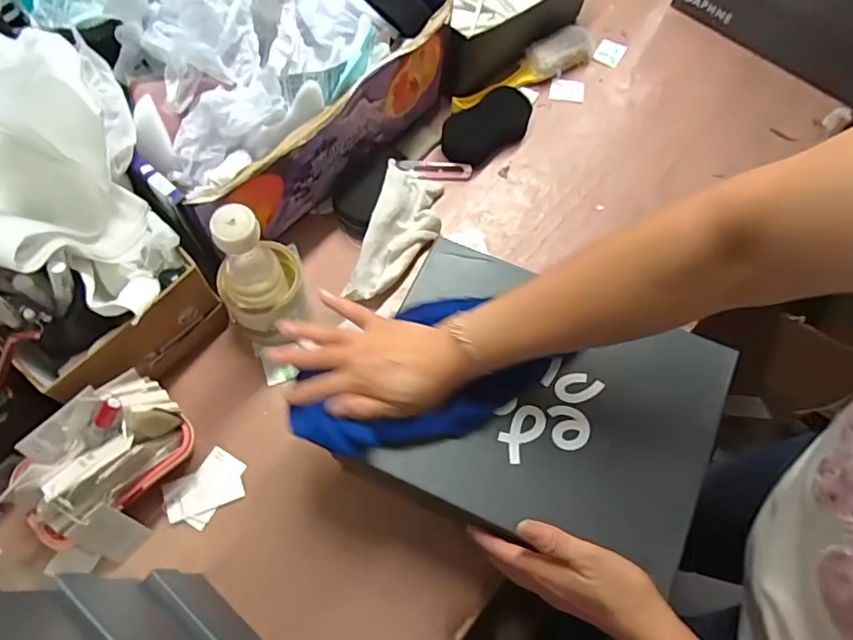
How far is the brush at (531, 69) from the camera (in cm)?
72.5
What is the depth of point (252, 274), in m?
0.497
